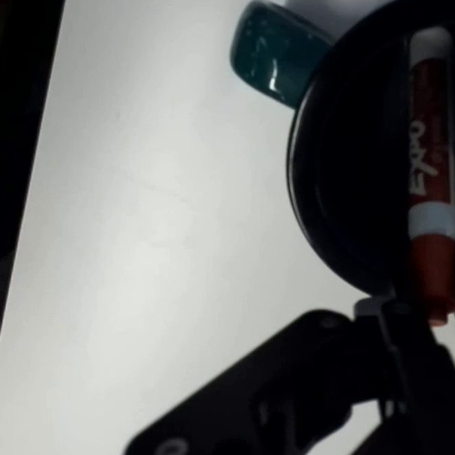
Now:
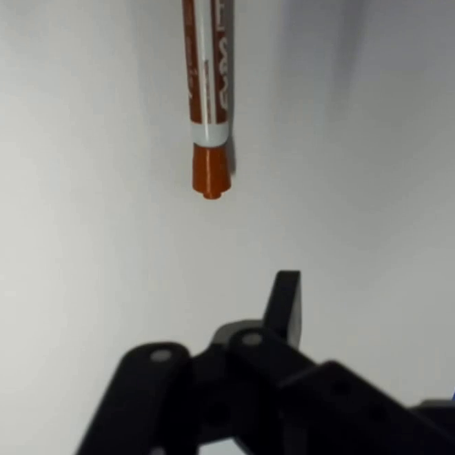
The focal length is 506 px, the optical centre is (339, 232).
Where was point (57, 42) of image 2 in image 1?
hidden
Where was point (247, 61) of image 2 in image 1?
out of view
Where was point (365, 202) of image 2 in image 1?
out of view
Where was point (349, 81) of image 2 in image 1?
out of view
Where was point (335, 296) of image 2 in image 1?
out of view
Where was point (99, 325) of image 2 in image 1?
out of view
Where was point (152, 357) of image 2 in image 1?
on the gripper
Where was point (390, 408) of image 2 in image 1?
on the gripper
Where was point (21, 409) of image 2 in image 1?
out of view
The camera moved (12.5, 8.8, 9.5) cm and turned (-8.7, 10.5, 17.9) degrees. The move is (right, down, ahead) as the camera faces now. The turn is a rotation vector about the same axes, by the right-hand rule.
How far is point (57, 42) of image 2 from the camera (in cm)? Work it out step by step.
Match in image 1: hidden, so can't triangulate
Depth ≈ 20.9 cm
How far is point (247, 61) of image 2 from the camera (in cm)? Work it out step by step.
Match in image 1: out of view, so can't triangulate
Depth ≈ 23.4 cm
